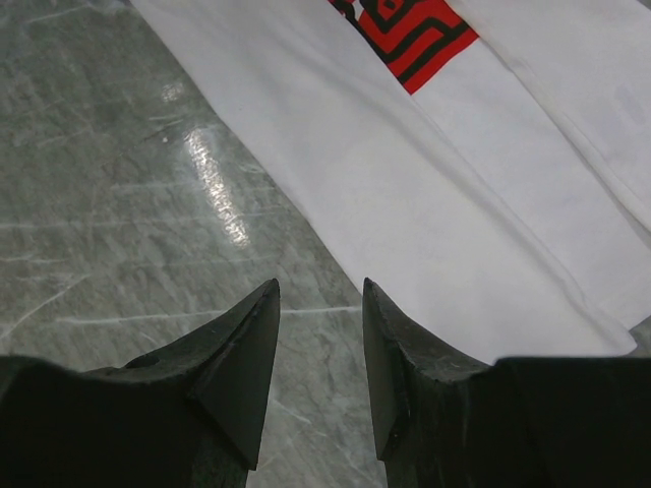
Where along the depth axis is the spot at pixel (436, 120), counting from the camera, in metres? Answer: That's 0.287 m.
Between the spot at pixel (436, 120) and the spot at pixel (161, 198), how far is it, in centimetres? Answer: Straight line: 21.9 cm.
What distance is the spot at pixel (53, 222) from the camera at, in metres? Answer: Somewhere near 0.329 m.
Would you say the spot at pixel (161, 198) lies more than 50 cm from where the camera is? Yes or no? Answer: no
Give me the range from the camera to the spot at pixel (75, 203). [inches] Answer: Somewhere near 12.9 in.
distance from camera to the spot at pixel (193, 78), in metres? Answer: That's 0.312 m.
